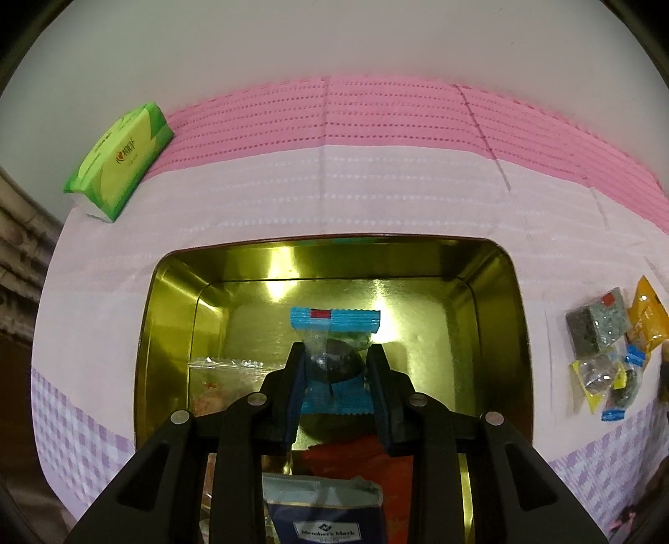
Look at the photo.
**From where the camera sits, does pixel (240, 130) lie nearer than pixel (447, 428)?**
no

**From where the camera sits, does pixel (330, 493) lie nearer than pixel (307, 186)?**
yes

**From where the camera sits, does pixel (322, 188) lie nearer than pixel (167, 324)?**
no

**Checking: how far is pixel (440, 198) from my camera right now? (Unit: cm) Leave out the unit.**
16.6

